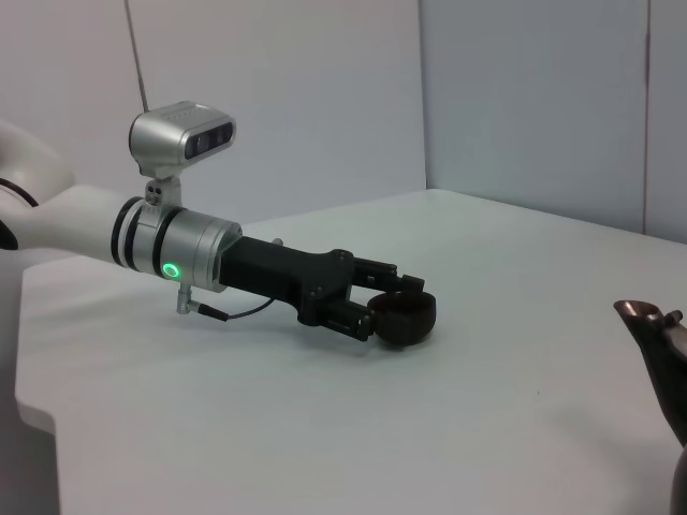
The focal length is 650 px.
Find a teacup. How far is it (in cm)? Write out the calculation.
Location: (407, 320)
Endpoints: (373, 322), (435, 315)
Apparent size = sqrt((435 - 373)^2 + (322 - 315)^2) = 62 px
Actual size ≈ 4.5 cm
Depth = focal length * actual size / apparent size = 650 * 4.5 / 62 = 47.2 cm
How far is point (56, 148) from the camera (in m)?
0.781
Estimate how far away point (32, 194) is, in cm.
49.8
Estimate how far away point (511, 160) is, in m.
0.842
